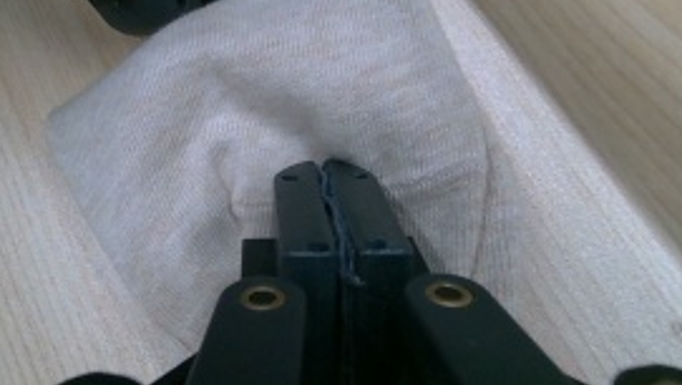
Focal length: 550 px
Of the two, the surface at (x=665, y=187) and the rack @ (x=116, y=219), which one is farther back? not in the image
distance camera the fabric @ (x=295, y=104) 0.090 meters
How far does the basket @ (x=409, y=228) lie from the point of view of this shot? no basket visible
